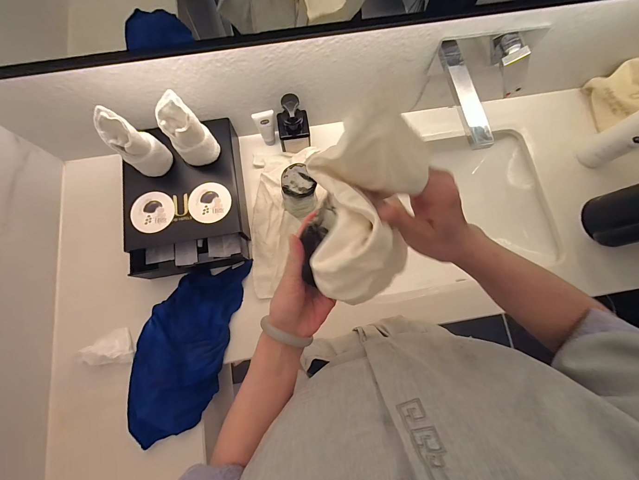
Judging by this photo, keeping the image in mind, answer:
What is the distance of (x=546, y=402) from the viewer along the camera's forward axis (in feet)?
0.66

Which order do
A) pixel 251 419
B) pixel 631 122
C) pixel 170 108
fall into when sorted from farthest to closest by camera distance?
pixel 631 122
pixel 170 108
pixel 251 419

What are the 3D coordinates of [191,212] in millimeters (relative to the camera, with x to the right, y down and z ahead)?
(-253, -54, 532)

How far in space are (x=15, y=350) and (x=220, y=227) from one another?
1.393ft

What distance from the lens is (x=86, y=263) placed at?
642mm

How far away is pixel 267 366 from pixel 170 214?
37.4 cm

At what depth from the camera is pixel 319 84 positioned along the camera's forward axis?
0.54 m

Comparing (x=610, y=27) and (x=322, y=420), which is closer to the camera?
(x=322, y=420)

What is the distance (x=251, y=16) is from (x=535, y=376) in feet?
3.02

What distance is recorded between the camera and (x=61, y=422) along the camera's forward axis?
0.53 meters

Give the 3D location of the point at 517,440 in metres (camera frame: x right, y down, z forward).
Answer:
(0.134, 0.135, 0.182)

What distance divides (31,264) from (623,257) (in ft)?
3.99

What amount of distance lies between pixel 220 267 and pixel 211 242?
2.32 inches

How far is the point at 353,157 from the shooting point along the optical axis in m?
0.20

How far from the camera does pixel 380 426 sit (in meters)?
0.21

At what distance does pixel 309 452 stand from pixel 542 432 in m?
0.17

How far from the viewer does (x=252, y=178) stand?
2.045ft

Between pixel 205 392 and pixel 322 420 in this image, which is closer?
pixel 322 420

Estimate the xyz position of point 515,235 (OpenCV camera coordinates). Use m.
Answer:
(0.469, -0.012, 0.645)

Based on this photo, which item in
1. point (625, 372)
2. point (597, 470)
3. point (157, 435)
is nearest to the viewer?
point (597, 470)

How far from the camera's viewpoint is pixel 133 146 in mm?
461

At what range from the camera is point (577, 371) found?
9.69 inches

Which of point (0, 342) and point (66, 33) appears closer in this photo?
point (0, 342)
